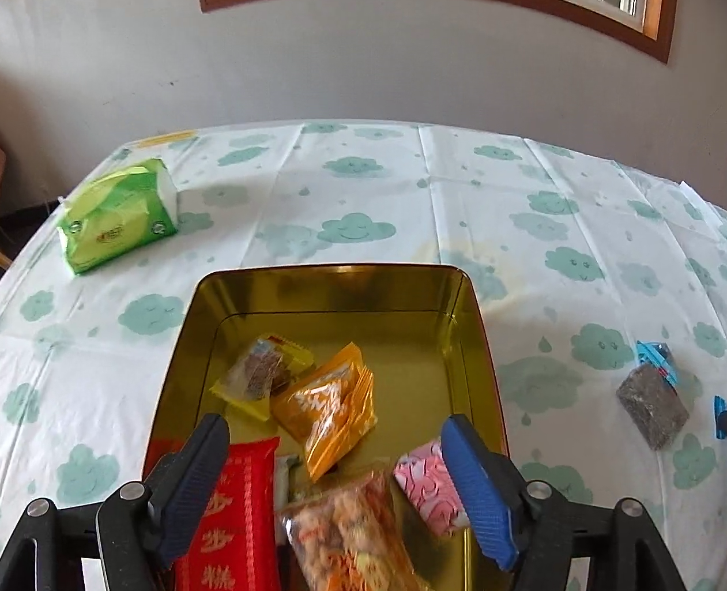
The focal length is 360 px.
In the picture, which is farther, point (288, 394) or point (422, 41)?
point (422, 41)

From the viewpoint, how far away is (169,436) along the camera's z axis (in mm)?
162

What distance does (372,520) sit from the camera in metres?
0.134

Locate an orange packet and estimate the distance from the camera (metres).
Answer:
[331, 406], 0.175 metres

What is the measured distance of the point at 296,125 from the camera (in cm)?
48.9

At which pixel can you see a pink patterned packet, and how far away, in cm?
[426, 484], 15.7 cm

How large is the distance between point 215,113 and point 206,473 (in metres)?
1.326

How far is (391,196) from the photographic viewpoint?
0.356 m

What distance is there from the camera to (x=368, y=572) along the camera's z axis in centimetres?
11.6

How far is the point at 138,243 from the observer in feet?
1.014

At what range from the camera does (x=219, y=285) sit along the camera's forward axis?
222 mm

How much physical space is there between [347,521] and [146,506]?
0.331ft

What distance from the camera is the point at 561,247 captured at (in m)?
0.312

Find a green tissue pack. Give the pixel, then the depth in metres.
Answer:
(118, 214), 0.287 metres

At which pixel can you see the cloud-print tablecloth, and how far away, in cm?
[395, 194], 35.9 cm

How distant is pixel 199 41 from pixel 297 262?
113.3 cm

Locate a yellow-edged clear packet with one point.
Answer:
[262,372]

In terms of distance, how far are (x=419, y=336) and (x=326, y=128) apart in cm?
36.7

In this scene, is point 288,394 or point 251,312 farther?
point 251,312

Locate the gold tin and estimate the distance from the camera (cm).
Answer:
(470, 304), 20.4 cm

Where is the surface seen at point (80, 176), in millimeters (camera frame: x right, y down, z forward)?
(-1380, -637, 1283)

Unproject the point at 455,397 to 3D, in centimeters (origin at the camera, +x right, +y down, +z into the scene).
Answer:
(5.9, 6.4, 21.5)

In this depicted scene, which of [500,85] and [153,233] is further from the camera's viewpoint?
[500,85]
